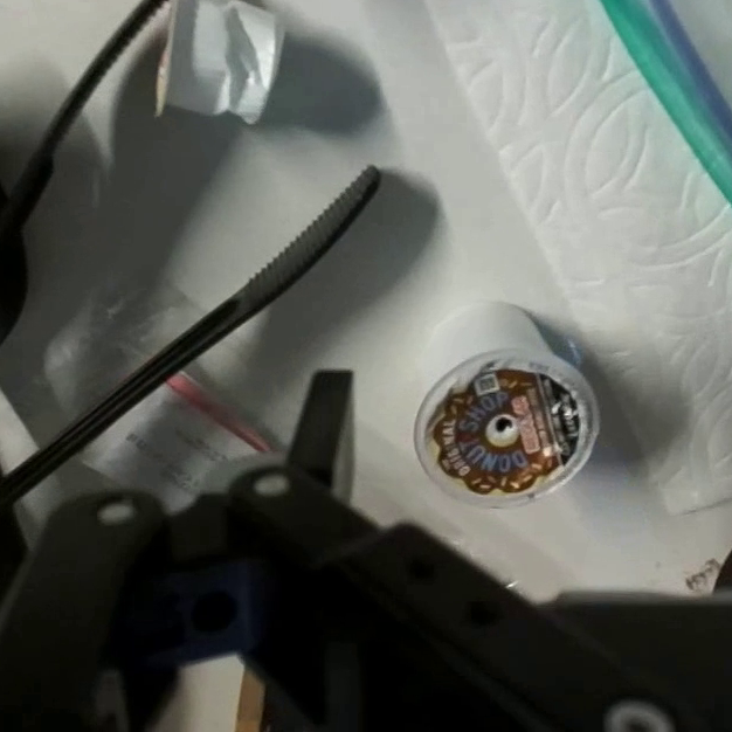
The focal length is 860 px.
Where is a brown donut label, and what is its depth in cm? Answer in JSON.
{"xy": [505, 423], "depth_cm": 23.2}
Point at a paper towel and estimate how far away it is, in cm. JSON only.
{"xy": [703, 338], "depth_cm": 27.0}
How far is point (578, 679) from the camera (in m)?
0.073
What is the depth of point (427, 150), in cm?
24.1
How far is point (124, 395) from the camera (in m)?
0.238
